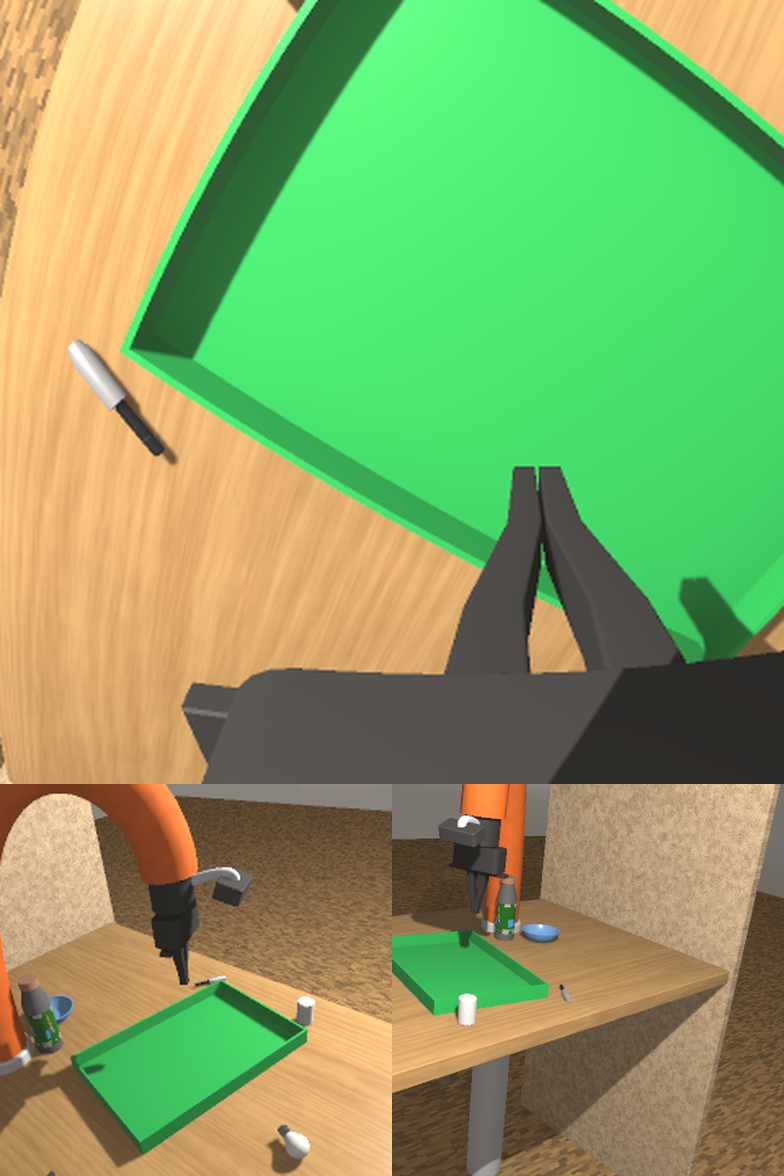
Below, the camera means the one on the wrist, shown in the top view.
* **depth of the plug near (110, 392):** 28.0 centimeters
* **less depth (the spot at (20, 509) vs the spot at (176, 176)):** the spot at (176, 176)
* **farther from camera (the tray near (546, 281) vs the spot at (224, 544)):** the spot at (224, 544)
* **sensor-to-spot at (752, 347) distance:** 24.4 centimeters
